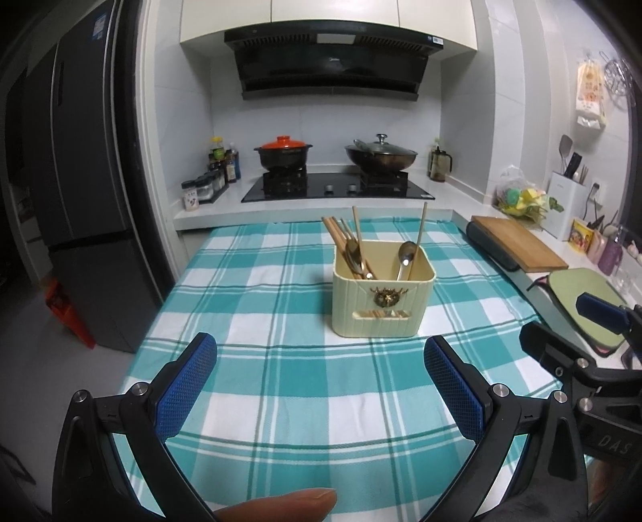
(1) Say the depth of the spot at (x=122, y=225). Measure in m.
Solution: 0.710 m
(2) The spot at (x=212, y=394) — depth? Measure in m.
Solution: 0.315 m
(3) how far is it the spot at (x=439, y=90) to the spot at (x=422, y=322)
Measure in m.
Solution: 1.324 m
